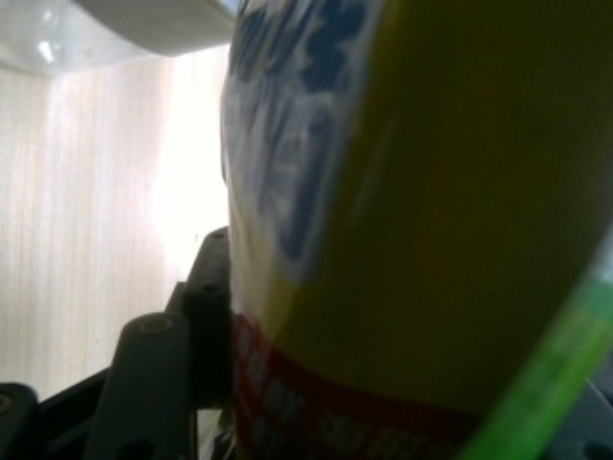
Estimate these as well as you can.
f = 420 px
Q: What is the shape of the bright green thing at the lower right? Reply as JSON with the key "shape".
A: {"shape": "long straight strip"}
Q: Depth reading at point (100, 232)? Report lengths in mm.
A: 203 millimeters.
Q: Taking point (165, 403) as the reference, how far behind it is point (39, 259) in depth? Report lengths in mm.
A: 113 millimeters.
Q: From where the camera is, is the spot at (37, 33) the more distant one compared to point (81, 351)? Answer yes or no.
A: No.
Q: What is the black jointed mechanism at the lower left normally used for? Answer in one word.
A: gripping
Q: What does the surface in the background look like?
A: pale wood grain
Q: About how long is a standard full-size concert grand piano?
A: about 2.7 metres
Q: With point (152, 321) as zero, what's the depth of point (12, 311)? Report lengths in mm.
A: 84 millimeters.
